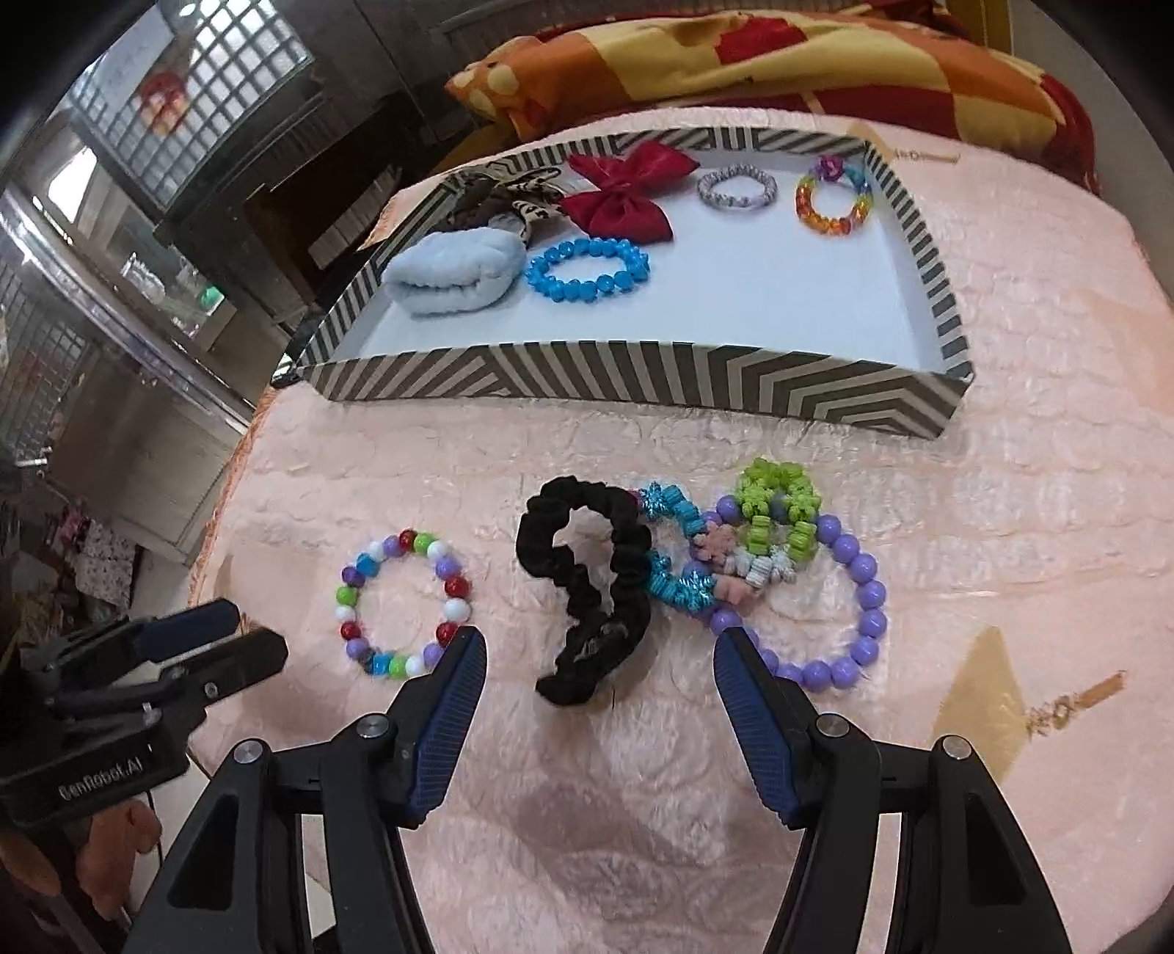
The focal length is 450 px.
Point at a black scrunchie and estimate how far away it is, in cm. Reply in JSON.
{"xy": [601, 641], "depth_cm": 12.3}
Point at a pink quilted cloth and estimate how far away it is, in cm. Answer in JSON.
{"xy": [613, 823], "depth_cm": 11.8}
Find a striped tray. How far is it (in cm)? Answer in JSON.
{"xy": [878, 395], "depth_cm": 12.3}
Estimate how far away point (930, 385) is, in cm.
10.8
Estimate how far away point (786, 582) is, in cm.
13.4
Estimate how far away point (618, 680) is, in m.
0.137
